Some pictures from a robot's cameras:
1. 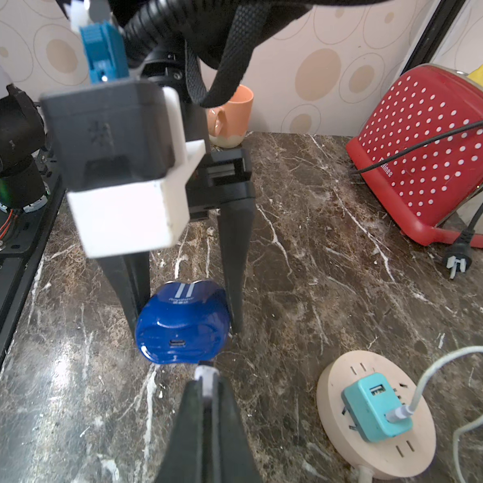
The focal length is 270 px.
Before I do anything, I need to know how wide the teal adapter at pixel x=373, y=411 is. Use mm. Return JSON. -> {"value_mm": 44}
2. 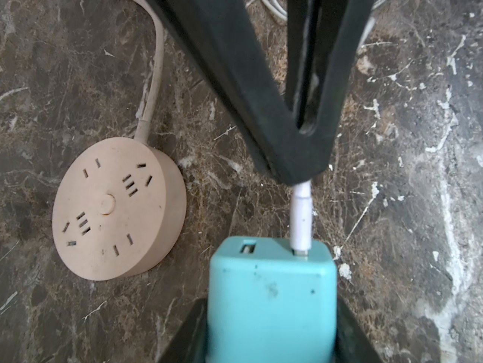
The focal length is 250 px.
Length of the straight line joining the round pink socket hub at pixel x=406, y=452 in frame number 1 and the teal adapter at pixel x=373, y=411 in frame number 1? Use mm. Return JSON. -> {"value_mm": 71}
